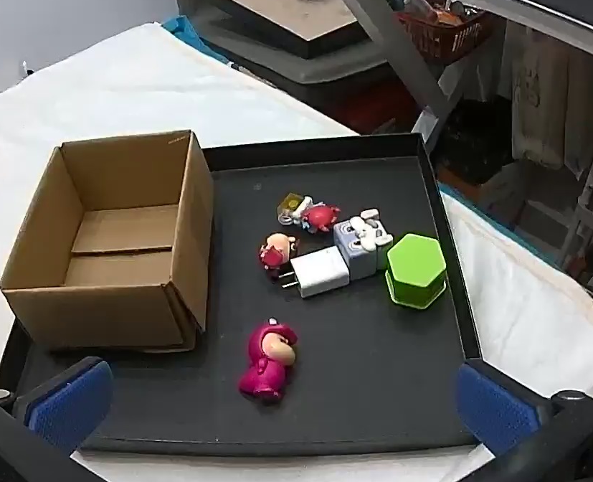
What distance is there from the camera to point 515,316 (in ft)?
1.434

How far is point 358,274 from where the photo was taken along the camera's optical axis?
483mm

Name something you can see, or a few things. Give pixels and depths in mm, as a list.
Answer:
- open cardboard box [117,248]: 528 mm
- pink figurine [270,351]: 410 mm
- green hexagonal block [416,271]: 432 mm
- grey cube toy [363,240]: 473 mm
- white charger plug [320,273]: 477 mm

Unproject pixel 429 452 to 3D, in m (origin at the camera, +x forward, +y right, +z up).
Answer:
(0.370, 0.100, -0.158)

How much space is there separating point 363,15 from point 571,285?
1.467 feet

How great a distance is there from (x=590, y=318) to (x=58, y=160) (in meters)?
0.533

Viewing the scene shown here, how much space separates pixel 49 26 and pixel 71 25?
3.25 inches

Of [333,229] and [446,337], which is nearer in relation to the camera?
[446,337]

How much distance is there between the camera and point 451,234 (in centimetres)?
47.8

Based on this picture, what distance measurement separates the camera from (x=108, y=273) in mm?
505

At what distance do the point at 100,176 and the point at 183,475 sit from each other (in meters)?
0.319

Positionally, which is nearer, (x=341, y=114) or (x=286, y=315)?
(x=286, y=315)

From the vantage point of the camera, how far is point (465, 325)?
43.2 centimetres

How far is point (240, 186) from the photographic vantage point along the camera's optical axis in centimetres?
59.1

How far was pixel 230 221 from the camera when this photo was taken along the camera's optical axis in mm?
555

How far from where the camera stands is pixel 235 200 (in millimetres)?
576

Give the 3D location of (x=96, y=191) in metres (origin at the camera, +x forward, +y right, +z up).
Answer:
(0.549, -0.216, 0.053)

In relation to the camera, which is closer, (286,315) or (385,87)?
(286,315)
